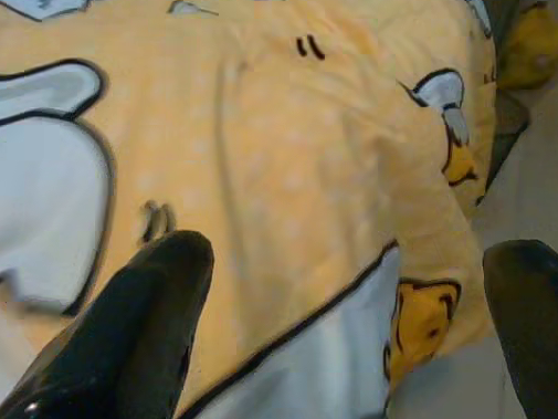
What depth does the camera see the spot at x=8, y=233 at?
211 mm
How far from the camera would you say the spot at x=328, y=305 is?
260 mm
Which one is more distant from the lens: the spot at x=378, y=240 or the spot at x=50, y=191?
the spot at x=378, y=240
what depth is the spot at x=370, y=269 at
297 mm
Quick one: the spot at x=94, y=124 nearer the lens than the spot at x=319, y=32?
yes
